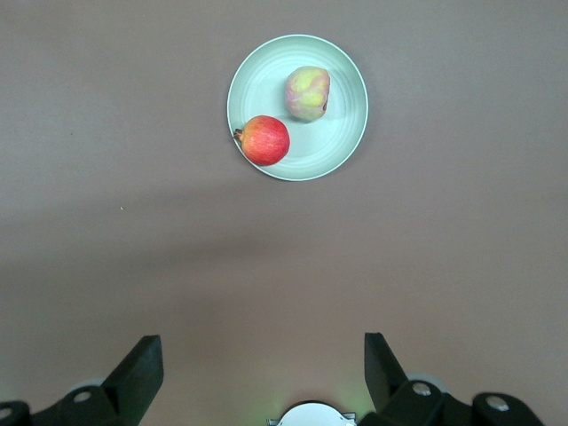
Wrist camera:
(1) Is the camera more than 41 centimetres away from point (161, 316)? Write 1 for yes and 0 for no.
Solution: 1
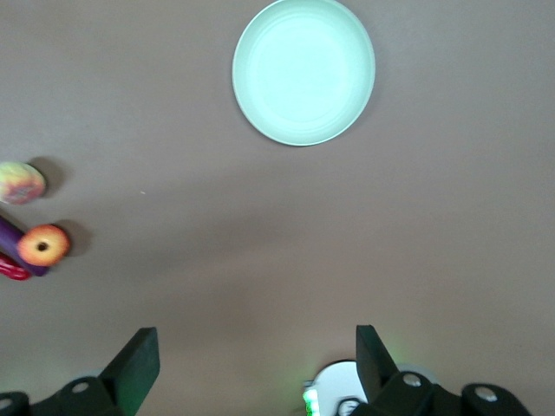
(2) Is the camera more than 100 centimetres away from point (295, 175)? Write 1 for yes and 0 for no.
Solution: 0
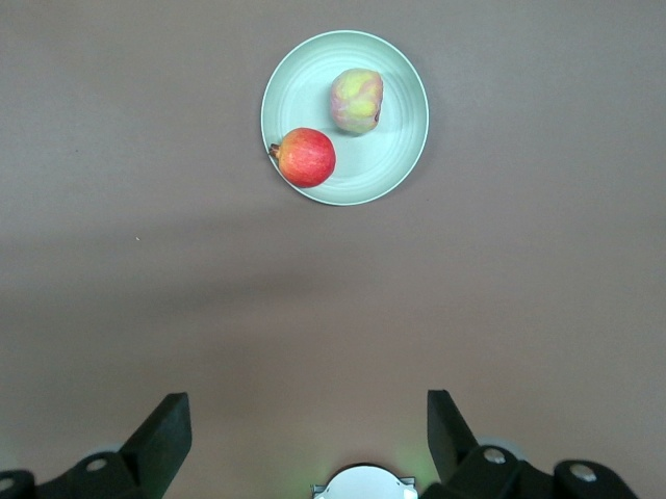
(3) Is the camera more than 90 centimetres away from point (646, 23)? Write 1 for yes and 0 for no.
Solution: 0
